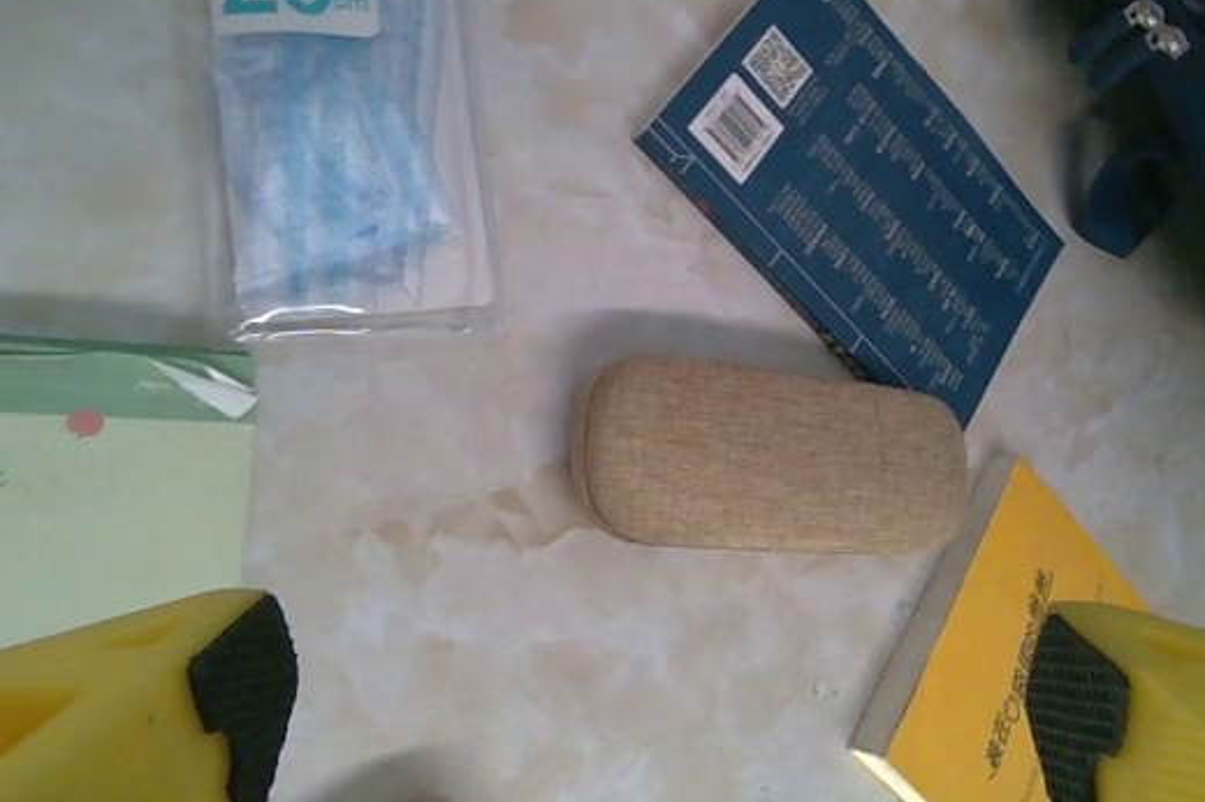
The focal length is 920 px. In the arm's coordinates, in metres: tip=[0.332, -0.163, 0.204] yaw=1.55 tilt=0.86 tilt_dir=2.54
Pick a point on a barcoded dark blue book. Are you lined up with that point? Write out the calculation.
Barcoded dark blue book: at (814, 140)
Spot straight below the gripper: (289, 564)
Error right in the image ≈ 0.179 m
Error up in the image ≈ 0.160 m
Image right, in the arm's axes = (cos(yaw), sin(yaw)) = (cos(1.55), sin(1.55)) = (0.021, 1.000)
Image up, in the arm's axes = (-sin(yaw), cos(yaw)) = (-1.000, 0.021)
Move = error right × image right + error up × image up = 0.179 × (0.021, 1.000) + 0.160 × (-1.000, 0.021) = (-0.156, 0.182) m
Target = tip + move = (0.332, -0.163) + (-0.156, 0.182) = (0.176, 0.019) m
Length of the move = √((-0.156)² + 0.182²) = 0.240 m
Lined up (within 0.02 m)? 0.240 ≥ 0.02, so no
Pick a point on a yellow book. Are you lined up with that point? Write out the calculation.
Yellow book: at (941, 735)
Spot straight below the gripper: (289, 564)
Error right in the image ≈ 0.231 m
Error up in the image ≈ -0.064 m
Image right, in the arm's axes = (cos(yaw), sin(yaw)) = (cos(1.55), sin(1.55)) = (0.021, 1.000)
Image up, in the arm's axes = (-sin(yaw), cos(yaw)) = (-1.000, 0.021)
Move = error right × image right + error up × image up = 0.231 × (0.021, 1.000) + (-0.064) × (-1.000, 0.021) = (0.069, 0.230) m
Target = tip + move = (0.332, -0.163) + (0.069, 0.230) = (0.401, 0.067) m
Length of the move = √(0.069² + 0.230²) = 0.240 m
Lined up (within 0.02 m)? 0.240 ≥ 0.02, so no
